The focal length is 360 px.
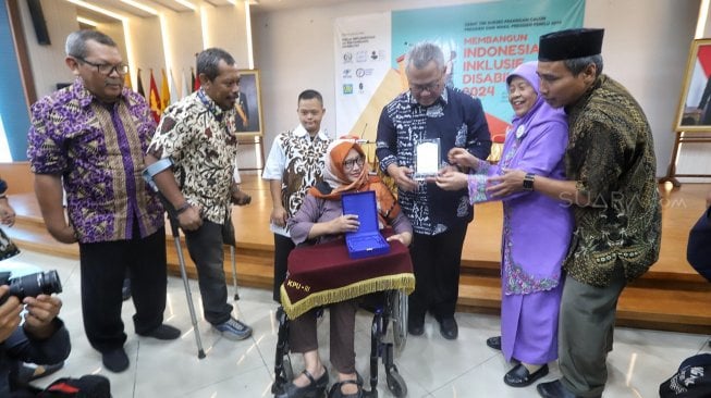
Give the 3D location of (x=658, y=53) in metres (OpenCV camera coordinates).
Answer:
(3.72, -1.79, 4.38)

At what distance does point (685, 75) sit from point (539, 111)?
392cm

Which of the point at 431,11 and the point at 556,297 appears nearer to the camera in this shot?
the point at 556,297

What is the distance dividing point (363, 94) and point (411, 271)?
4.30 m

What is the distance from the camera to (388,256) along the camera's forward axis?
1.46m

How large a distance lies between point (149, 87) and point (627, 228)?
21.7 ft

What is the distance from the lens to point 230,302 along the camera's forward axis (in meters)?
2.53

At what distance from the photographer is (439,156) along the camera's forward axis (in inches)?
65.0

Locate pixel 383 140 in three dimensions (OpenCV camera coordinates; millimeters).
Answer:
(154, -316, 1934)

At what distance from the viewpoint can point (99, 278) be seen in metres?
1.77

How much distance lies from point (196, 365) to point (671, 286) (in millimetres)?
2936

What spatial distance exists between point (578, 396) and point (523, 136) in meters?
1.16

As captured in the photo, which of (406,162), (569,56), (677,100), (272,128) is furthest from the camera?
(272,128)

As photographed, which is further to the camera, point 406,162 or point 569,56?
point 406,162

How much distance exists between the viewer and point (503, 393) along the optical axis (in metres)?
1.69

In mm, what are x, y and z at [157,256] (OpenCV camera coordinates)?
(-1102, 318, 1982)

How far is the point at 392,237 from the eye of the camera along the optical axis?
62.7 inches

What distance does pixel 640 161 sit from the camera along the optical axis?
4.06 ft

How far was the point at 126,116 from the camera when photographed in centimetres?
173

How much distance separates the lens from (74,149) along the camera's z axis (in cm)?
160

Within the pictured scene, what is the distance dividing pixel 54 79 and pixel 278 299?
5.01 metres

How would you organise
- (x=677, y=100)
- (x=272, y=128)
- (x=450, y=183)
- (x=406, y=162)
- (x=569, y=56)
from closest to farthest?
(x=569, y=56) < (x=450, y=183) < (x=406, y=162) < (x=677, y=100) < (x=272, y=128)

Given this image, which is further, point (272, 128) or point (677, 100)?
point (272, 128)
